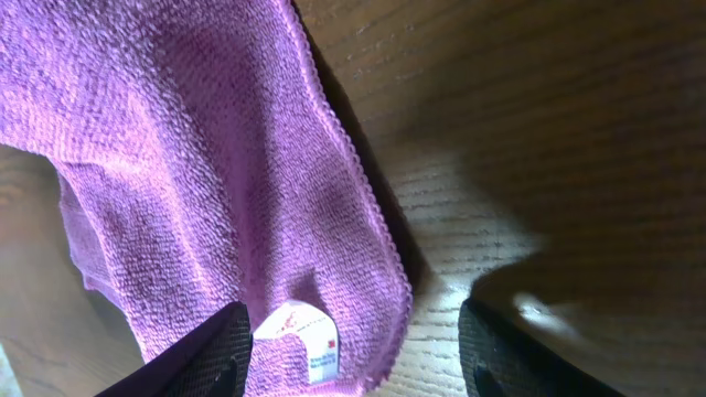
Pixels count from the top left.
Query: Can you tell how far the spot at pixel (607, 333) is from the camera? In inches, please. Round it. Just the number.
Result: 3
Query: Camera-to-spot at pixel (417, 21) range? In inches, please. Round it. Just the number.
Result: 3
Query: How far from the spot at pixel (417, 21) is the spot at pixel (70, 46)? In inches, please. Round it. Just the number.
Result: 3
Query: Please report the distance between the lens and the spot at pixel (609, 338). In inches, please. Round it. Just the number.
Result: 3
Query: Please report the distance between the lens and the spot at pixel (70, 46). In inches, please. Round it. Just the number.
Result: 3
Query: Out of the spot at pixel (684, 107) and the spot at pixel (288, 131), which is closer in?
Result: spot at pixel (684, 107)
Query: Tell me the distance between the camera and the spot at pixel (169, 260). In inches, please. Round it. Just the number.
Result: 5
